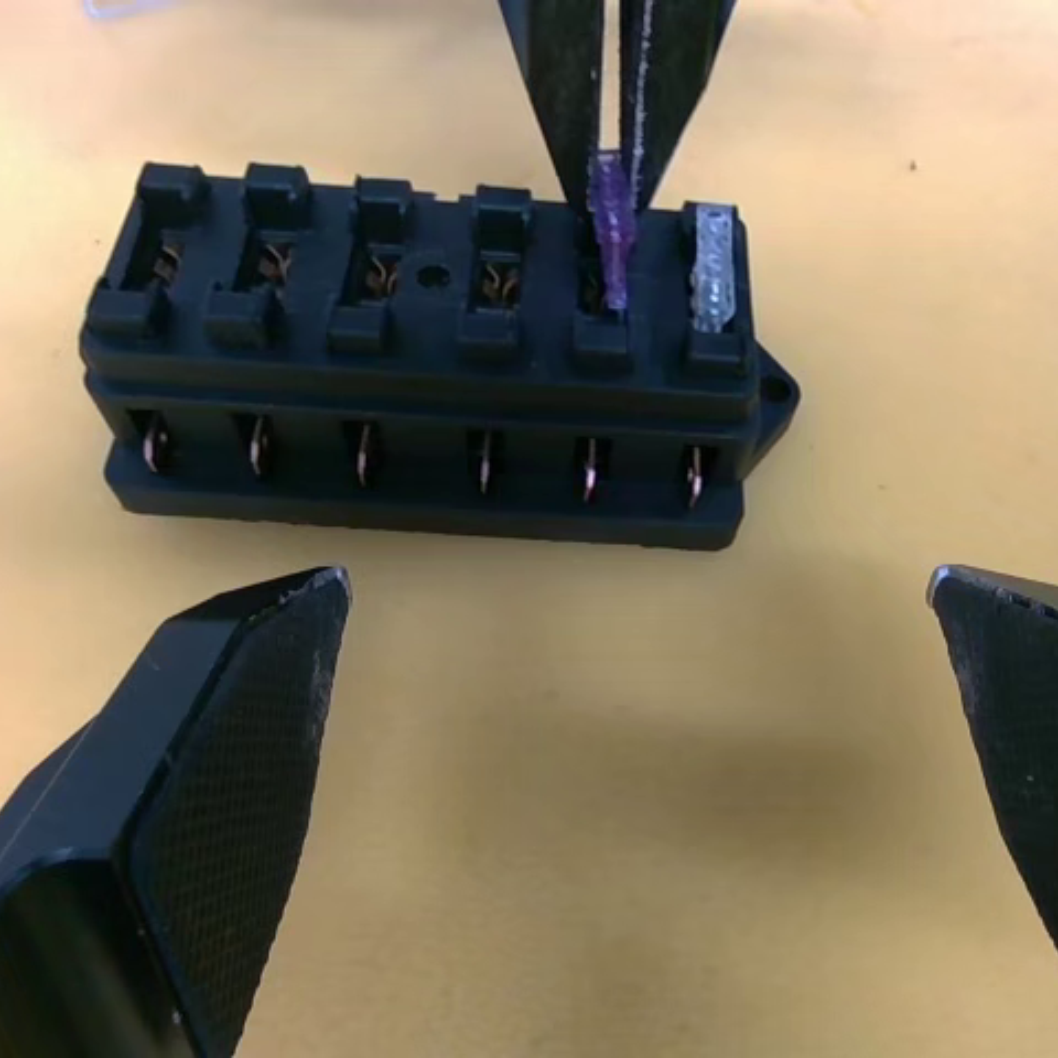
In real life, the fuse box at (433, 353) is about 10.0cm long.
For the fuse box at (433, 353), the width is 4.7cm.
